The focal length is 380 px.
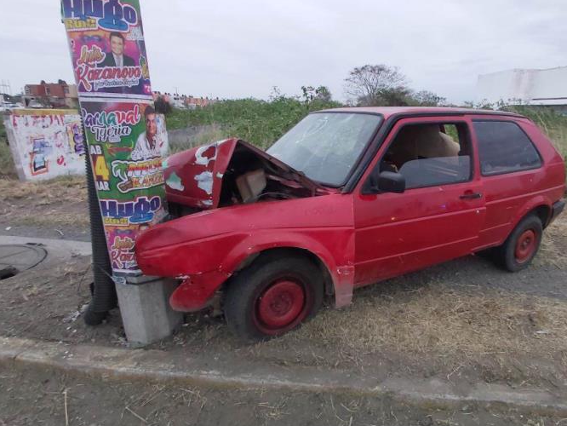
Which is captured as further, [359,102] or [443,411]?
[359,102]

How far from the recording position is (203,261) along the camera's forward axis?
94.5 inches

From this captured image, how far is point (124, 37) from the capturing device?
2.29 metres

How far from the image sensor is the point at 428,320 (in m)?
3.11

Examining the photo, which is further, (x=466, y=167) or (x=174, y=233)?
(x=466, y=167)

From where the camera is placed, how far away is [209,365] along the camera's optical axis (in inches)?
101

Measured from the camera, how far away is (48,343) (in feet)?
9.35

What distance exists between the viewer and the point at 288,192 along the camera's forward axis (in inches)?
115

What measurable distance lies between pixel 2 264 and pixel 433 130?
15.6 ft

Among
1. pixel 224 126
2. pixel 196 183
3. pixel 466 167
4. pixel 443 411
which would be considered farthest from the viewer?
pixel 224 126

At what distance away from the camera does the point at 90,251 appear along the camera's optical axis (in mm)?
4562

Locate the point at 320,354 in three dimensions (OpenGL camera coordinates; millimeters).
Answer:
(263, -1004, -2692)

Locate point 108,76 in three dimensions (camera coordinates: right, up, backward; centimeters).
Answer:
(-102, 80, -227)

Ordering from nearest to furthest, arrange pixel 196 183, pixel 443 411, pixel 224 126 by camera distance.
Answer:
1. pixel 443 411
2. pixel 196 183
3. pixel 224 126

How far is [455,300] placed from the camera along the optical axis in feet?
11.3

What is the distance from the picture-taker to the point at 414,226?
9.99ft

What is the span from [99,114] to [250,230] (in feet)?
3.72

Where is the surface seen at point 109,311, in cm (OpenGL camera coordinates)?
(-140, -80, -312)

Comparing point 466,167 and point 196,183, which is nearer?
point 196,183

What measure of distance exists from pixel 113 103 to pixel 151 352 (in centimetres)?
168

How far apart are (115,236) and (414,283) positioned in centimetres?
275

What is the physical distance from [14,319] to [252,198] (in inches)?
88.2

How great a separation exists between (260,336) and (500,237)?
2.59 m
